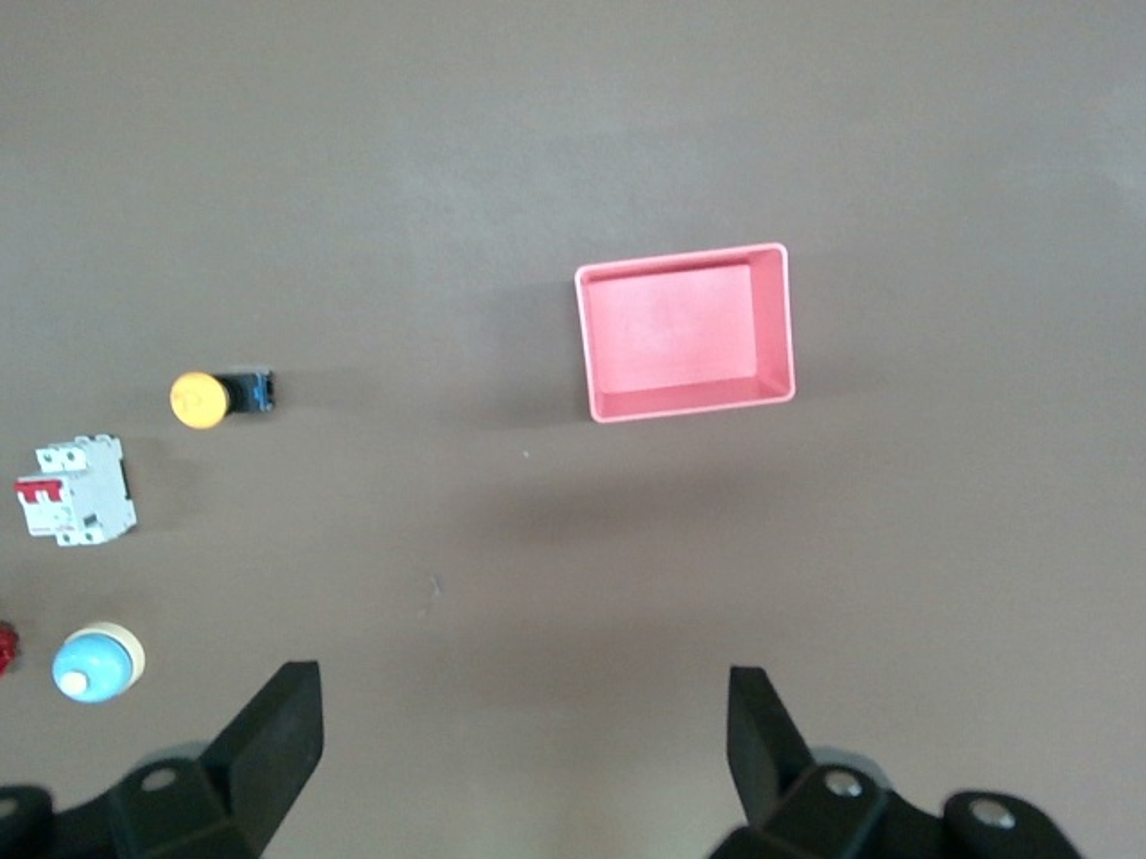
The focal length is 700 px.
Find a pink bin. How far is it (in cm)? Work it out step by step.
Location: (686, 331)
Endpoints: (585, 345), (789, 321)
Size in the image = sqrt((789 - 585)**2 + (345 - 321)**2) = 205 px
Real size ~ 15.0 cm
Depth = focal length * real size / size in the image = 700 * 15.0 / 205 = 51.2 cm
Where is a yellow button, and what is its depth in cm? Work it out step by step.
Location: (201, 401)
Endpoints: (171, 400), (228, 400)
Size in the image = 228 - 171 = 57 px
Real size ~ 4.0 cm
Depth = focal length * real size / size in the image = 700 * 4.0 / 57 = 49.1 cm
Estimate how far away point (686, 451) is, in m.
0.56
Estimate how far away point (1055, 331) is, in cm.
54.6
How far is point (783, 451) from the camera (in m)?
0.56
